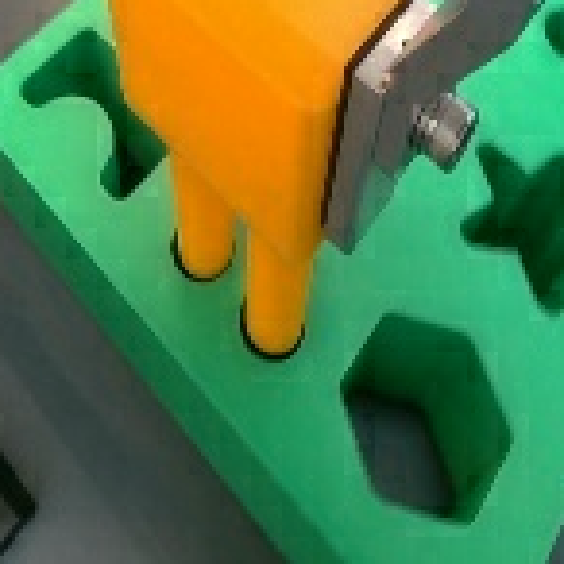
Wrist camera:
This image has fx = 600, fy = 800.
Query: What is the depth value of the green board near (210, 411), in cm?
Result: 19 cm
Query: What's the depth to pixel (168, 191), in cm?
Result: 21 cm
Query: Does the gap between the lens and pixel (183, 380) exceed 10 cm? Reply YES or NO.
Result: YES
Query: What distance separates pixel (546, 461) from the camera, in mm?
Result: 191 mm
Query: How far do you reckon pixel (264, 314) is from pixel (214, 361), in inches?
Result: 1 in
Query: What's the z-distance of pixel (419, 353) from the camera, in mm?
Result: 219 mm
